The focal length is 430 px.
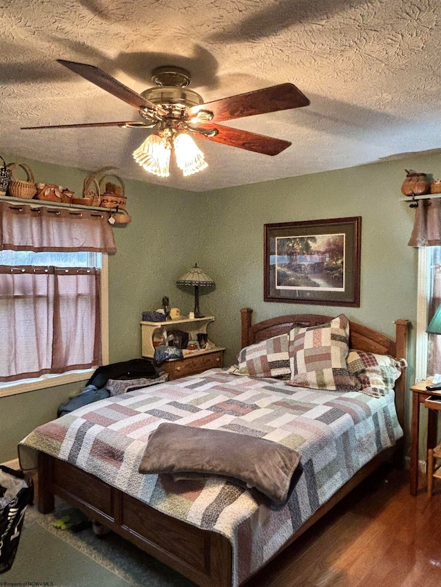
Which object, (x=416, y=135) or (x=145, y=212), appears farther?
(x=145, y=212)

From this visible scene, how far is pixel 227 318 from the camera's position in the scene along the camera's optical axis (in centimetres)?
453

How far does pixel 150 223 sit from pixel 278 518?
9.75 ft

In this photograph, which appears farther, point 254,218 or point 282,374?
point 254,218

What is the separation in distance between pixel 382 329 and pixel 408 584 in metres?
1.84

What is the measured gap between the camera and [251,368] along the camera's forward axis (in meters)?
3.66

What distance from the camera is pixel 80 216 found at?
139 inches

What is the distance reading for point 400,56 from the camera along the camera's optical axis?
171 centimetres

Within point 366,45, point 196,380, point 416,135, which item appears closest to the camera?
point 366,45

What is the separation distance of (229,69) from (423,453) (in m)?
3.04

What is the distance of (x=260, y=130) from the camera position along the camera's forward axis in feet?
8.72

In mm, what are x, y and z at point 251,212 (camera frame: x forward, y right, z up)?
(4285, 304, 800)

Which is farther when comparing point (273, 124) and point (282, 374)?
point (282, 374)

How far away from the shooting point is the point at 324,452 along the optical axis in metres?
2.37

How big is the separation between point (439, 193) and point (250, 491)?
7.96 feet

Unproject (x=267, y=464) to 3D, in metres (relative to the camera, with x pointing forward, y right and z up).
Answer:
(1.93, 0.21, -0.76)

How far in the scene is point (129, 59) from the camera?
1754mm

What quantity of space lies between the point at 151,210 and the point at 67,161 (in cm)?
101

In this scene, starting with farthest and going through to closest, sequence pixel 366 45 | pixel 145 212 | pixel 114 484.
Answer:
pixel 145 212 > pixel 114 484 > pixel 366 45

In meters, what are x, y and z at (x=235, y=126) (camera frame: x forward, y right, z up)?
(2.62, 0.09, 1.01)

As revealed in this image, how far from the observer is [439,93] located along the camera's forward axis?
206 cm

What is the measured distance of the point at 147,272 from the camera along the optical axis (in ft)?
13.8

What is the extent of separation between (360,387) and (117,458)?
1.84 metres
